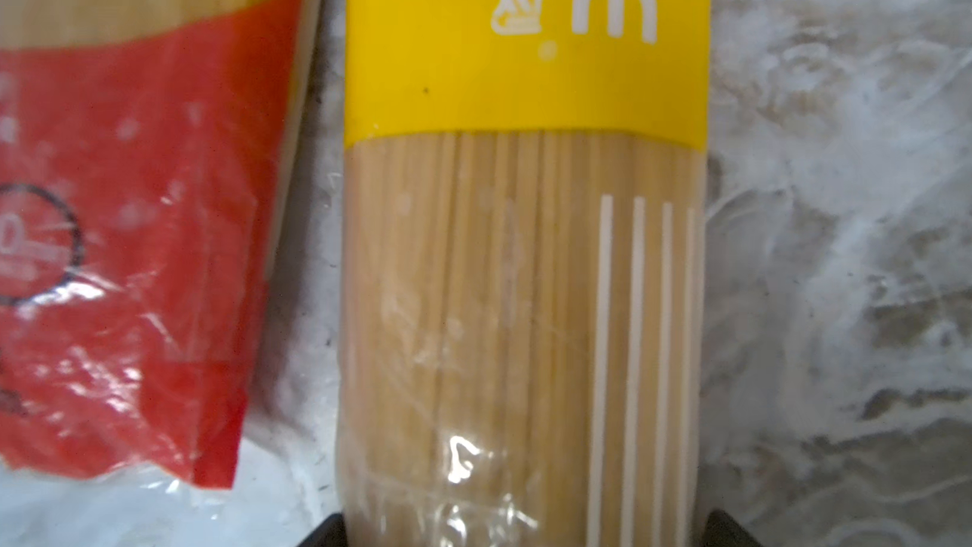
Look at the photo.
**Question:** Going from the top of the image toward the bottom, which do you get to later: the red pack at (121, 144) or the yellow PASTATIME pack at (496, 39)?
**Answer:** the red pack

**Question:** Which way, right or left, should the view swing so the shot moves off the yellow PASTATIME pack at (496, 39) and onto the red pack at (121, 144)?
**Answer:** left

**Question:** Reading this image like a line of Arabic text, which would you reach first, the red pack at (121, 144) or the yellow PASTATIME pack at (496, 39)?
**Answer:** the yellow PASTATIME pack

